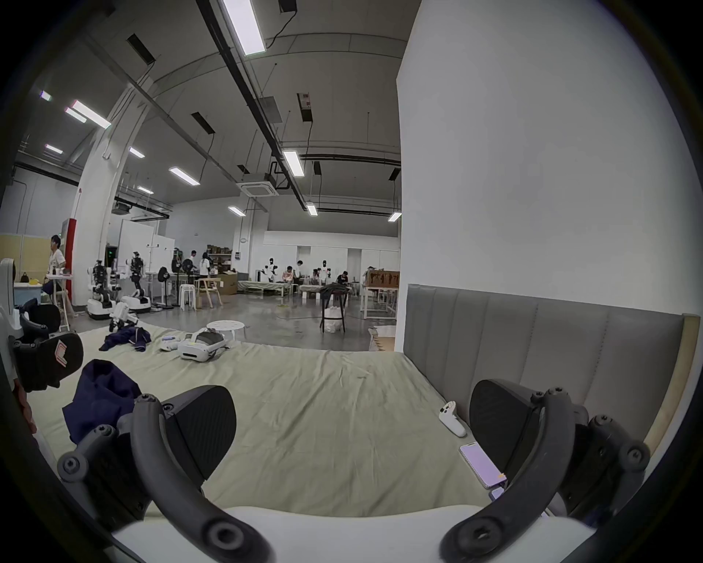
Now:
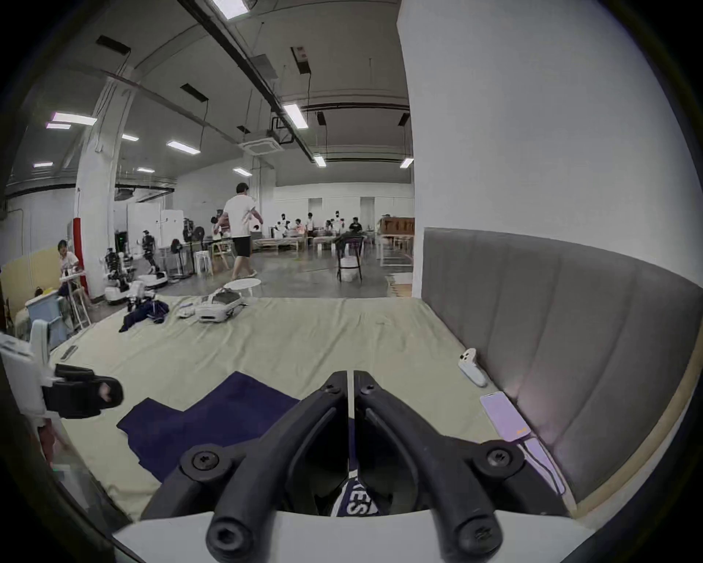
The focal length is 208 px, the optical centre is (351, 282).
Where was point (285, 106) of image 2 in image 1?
[285, 151]
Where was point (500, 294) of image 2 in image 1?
[479, 349]
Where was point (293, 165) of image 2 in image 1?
[286, 211]
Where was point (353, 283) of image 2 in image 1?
[336, 335]
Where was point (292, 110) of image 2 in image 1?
[291, 156]
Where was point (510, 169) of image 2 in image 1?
[490, 230]
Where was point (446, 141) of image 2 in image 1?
[432, 201]
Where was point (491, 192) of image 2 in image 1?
[472, 252]
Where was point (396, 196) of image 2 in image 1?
[383, 249]
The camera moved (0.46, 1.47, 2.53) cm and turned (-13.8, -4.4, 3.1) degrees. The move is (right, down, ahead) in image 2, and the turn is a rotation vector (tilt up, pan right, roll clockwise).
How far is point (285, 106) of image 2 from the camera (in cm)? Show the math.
Match in image 1: (285, 151)
Lens distortion: too large to triangulate
Depth ≈ 301.0 cm
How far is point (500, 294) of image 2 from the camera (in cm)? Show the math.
Match in image 1: (479, 349)
Lens distortion: too large to triangulate
Depth ≈ 43.0 cm
